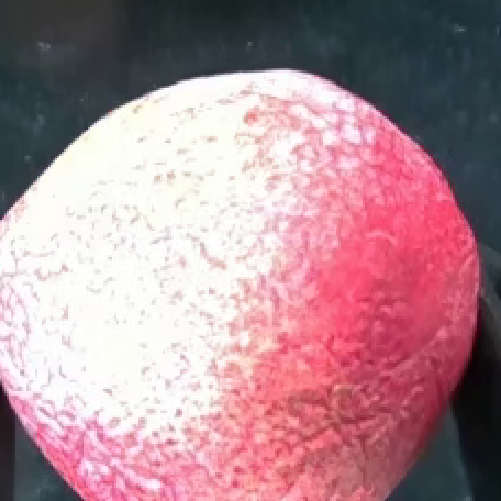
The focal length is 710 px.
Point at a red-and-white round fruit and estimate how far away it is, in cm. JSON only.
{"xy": [229, 271], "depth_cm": 8.2}
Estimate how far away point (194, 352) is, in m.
0.082
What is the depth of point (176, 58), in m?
0.131
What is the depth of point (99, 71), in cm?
13.1
